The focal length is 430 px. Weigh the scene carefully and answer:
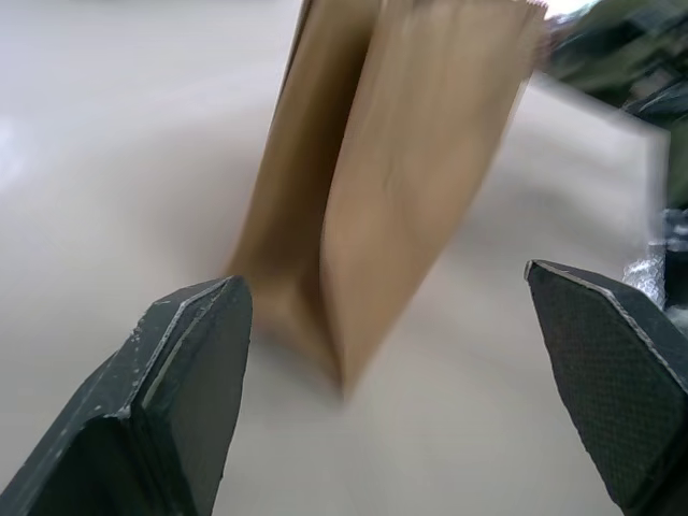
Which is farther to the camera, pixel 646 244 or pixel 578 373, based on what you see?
pixel 646 244

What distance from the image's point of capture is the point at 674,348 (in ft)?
0.20

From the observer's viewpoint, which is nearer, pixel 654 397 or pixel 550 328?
pixel 654 397

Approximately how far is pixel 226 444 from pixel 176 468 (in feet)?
0.07

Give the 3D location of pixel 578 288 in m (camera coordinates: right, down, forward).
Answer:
(0.045, 0.006, 0.080)

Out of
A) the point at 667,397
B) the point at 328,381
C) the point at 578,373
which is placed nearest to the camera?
the point at 667,397

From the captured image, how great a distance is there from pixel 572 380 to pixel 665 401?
25mm

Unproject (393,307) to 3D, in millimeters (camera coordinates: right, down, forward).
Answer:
(21, 19, 169)

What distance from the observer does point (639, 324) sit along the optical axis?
0.07m

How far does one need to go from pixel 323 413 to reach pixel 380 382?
0.094 ft

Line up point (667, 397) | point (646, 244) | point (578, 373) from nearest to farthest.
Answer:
point (667, 397)
point (578, 373)
point (646, 244)

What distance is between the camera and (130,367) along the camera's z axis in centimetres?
6.1

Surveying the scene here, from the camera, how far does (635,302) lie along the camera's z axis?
7.0 cm

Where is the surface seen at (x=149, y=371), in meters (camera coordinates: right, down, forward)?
(-0.027, 0.016, 0.060)

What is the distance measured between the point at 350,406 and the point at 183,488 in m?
0.10

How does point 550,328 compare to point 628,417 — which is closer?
point 628,417

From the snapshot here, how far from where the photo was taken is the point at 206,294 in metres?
0.08

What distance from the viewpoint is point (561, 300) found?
8.6 centimetres

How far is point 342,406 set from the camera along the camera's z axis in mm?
158

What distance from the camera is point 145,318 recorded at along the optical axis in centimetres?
7.1

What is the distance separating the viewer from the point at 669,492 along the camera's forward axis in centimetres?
6.2

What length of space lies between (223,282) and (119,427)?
0.117 feet

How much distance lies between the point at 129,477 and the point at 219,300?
3.1 cm
